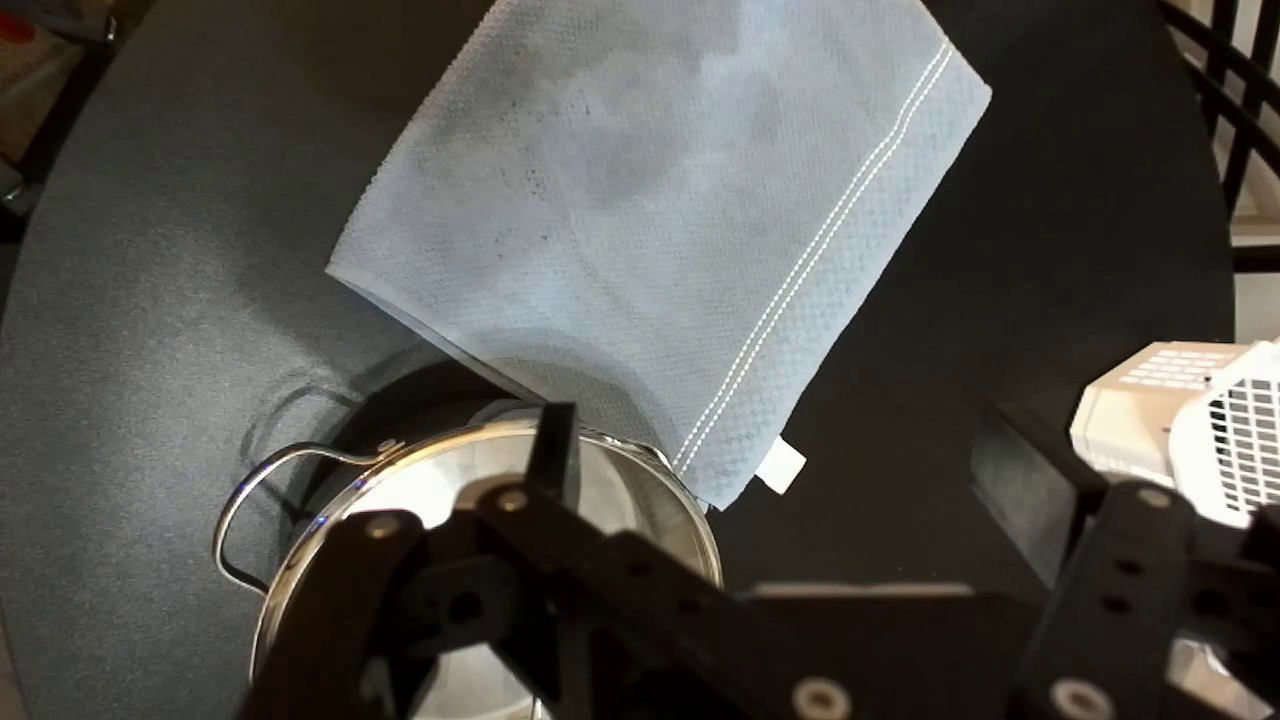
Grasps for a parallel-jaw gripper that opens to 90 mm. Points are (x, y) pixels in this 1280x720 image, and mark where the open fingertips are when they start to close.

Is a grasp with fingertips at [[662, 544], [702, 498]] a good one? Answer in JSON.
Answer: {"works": true}

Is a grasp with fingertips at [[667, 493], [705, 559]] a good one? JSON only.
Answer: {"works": false, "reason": "finger_hits_object"}

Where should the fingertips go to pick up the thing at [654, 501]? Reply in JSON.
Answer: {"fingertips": [[635, 507], [657, 414]]}

